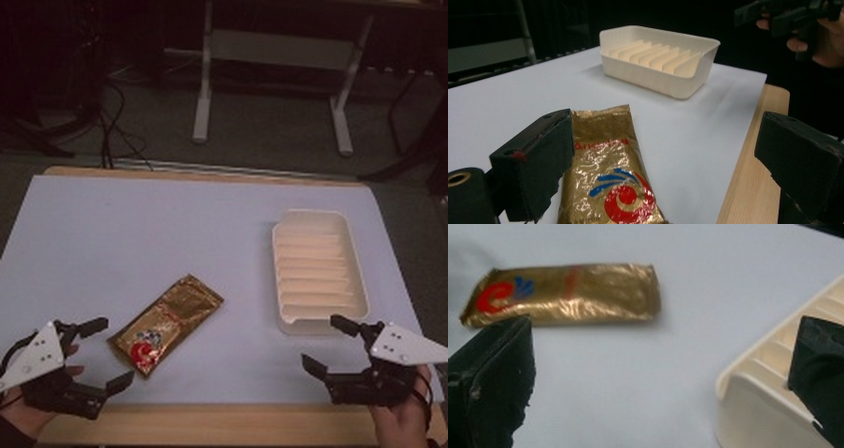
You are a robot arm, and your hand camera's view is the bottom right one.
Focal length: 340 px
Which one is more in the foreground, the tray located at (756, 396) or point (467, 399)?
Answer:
point (467, 399)
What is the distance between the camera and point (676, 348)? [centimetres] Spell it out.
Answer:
thirty-one centimetres
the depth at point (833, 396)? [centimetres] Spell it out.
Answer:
eight centimetres
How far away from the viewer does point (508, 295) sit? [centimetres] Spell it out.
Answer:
thirty-three centimetres
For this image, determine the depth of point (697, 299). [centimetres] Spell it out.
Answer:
thirty-seven centimetres
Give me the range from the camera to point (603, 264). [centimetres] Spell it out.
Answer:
thirty-seven centimetres
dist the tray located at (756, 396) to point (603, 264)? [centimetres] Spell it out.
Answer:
twenty-five centimetres
